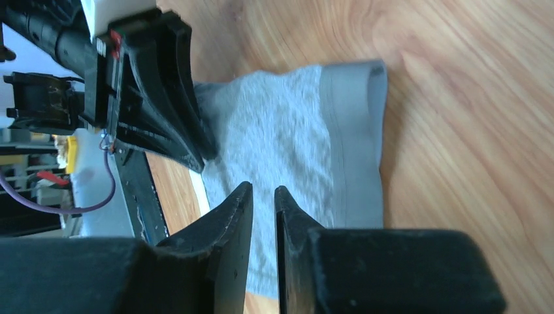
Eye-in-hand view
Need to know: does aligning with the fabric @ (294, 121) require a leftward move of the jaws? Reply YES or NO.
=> NO
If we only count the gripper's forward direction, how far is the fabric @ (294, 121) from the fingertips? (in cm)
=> The fabric @ (294, 121): 5.8 centimeters.
